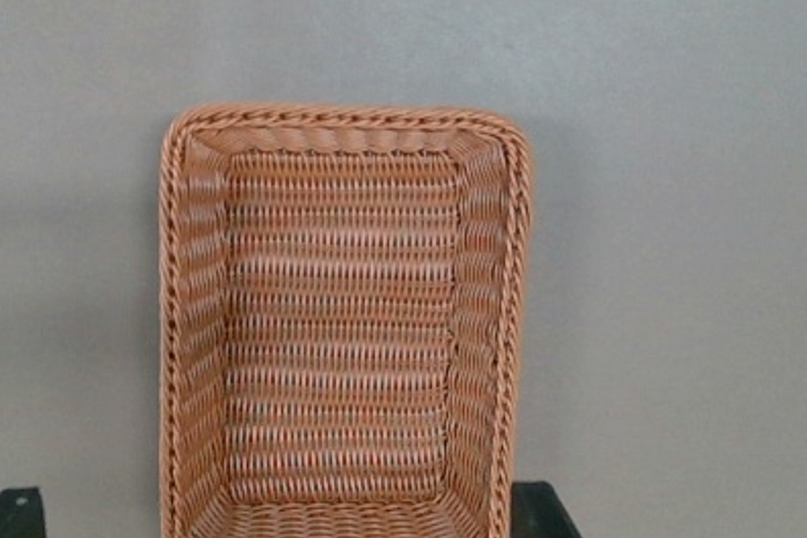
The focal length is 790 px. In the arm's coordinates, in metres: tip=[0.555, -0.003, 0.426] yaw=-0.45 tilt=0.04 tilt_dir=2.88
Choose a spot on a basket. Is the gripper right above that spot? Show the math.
Basket: pixel (337, 351)
Where the gripper would land: (332, 222)
Gap right in the image ≈ 0.003 m
Gap up in the image ≈ -0.098 m
Image right, in the arm's axes = (cos(yaw), sin(yaw)) = (cos(-0.45), sin(-0.45)) = (0.900, -0.435)
Image up, in the arm's axes = (-sin(yaw), cos(yaw)) = (0.435, 0.900)
Move = gap right × image right + gap up × image up = 0.003 × (0.900, -0.435) + (-0.098) × (0.435, 0.900) = (-0.040, -0.090) m
New position = tip + move = (0.555, -0.003) + (-0.040, -0.090) = (0.515, -0.093) m
Length of the move = √((-0.040)² + (-0.090)²) = 0.098 m
Lined up (within 0.02 m)? 0.098 ≥ 0.02, so no
